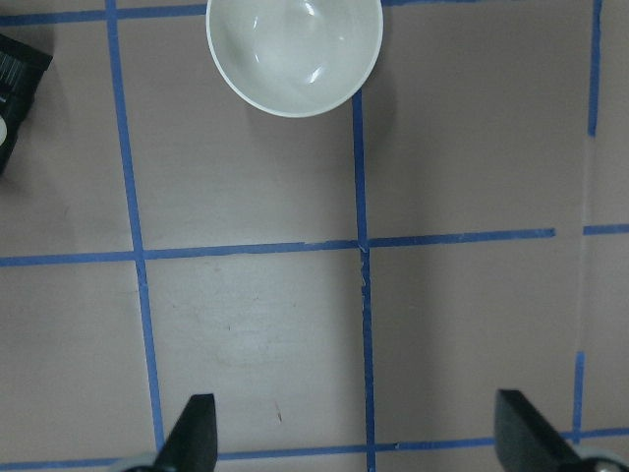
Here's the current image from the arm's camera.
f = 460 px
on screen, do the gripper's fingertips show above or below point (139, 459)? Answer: Above
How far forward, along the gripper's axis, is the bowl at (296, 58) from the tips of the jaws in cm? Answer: 31.9 cm
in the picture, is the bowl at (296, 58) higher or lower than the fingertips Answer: Higher
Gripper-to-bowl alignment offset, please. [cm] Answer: Left 3.6 cm, up 20.2 cm
